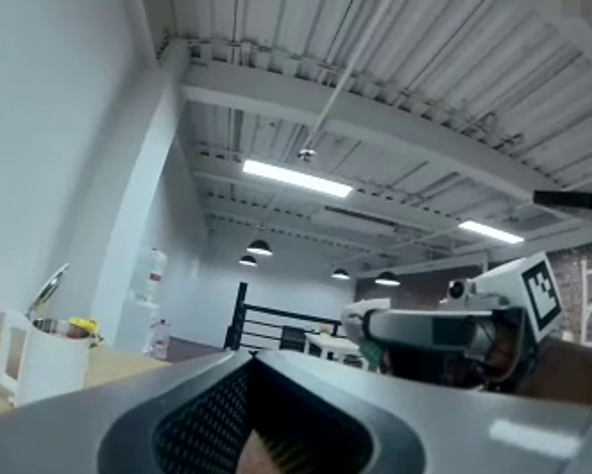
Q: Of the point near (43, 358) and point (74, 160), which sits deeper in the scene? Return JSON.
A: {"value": "point (74, 160)"}
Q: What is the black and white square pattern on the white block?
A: A printed fiducial marker
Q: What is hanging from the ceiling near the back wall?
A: Dark dome-shaped pendant lamps
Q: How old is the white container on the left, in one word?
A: Unknown
